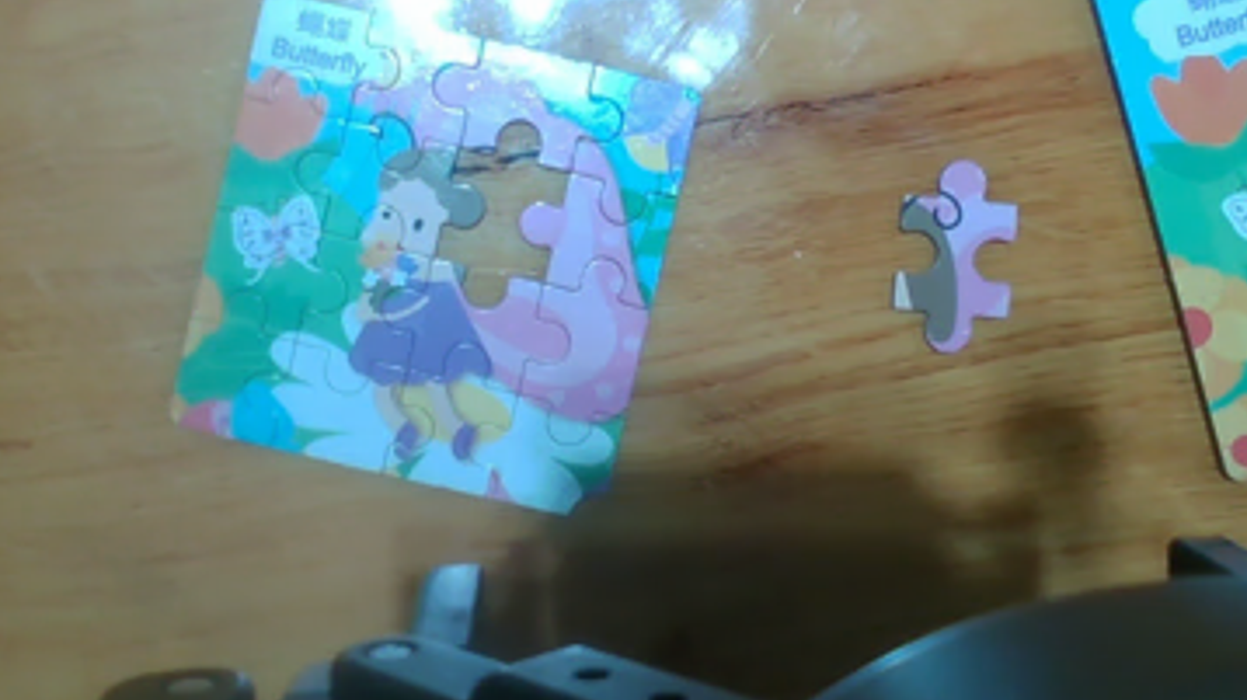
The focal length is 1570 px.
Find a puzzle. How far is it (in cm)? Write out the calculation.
Location: (357, 370)
Endpoints: (218, 204), (648, 308)
Apparent size = √((648 − 218)² + (308 − 204)²) = 442 px
True size ≈ 12.0 cm
Depth = focal length × true size / apparent size = 1570 × 12.0 / 442 = 42.6 cm
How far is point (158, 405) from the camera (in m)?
0.43
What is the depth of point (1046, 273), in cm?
42.7
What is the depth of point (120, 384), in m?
0.43
